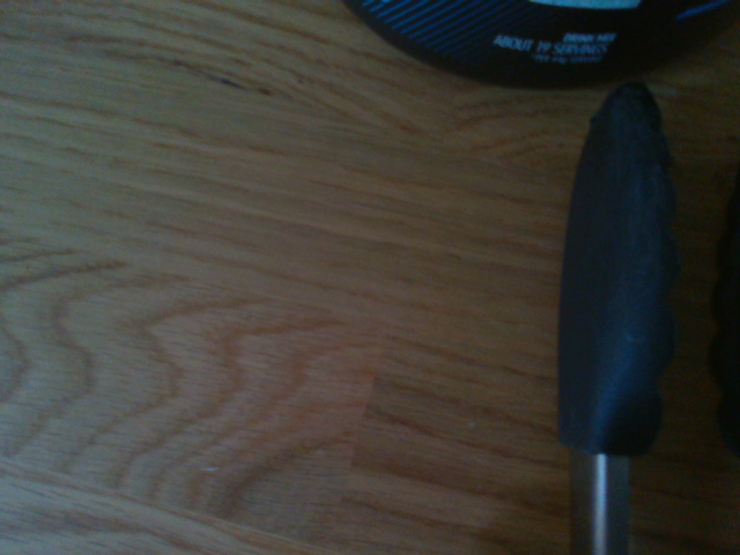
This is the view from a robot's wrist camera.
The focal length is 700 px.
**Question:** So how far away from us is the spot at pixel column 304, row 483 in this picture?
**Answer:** roughly 16 cm

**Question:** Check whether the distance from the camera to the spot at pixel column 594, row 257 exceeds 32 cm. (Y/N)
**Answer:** N

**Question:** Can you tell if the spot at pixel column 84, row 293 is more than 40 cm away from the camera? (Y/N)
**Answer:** N

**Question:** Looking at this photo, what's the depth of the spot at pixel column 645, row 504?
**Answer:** roughly 16 cm

